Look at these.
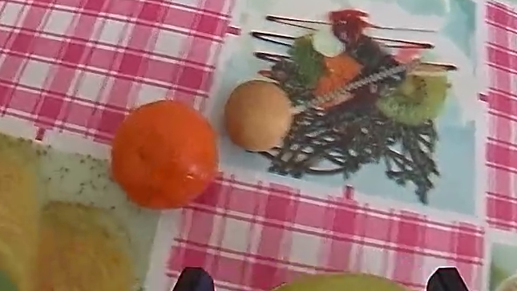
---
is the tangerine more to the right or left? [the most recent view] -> left
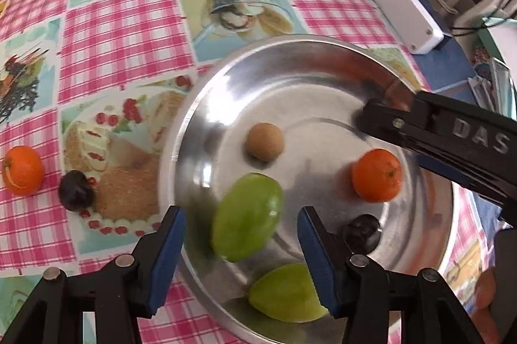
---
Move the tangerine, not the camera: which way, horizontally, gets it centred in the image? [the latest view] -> left
